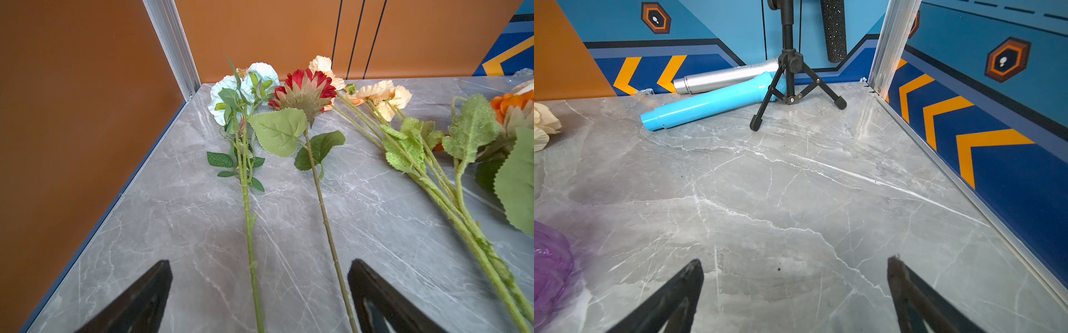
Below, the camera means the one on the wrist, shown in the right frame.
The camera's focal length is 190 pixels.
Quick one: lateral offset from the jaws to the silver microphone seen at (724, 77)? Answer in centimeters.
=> 14.5 centimeters left
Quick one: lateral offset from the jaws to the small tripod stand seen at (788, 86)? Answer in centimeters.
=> 1.6 centimeters left
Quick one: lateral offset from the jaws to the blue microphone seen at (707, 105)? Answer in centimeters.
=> 14.6 centimeters left
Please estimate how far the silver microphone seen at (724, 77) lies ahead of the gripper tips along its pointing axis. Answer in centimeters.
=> 34.3 centimeters
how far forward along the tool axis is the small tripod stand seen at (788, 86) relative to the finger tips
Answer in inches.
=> 11.5 inches
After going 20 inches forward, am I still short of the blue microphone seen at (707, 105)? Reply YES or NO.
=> NO
